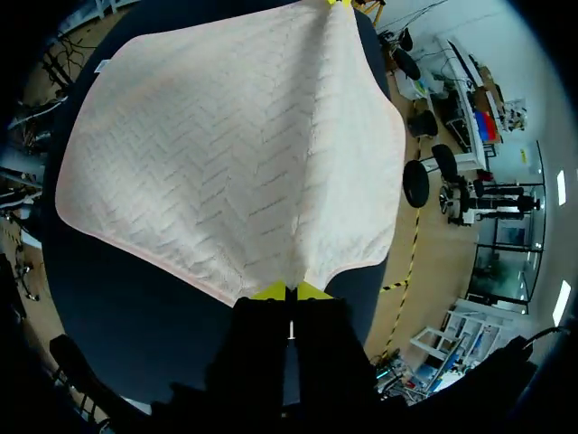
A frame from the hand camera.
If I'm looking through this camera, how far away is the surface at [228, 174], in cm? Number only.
18.7
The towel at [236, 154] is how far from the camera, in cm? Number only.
18.7
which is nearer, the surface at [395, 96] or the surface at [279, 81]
surface at [279, 81]
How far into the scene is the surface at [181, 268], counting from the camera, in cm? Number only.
17.8
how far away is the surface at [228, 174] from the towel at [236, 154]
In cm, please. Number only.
2.2
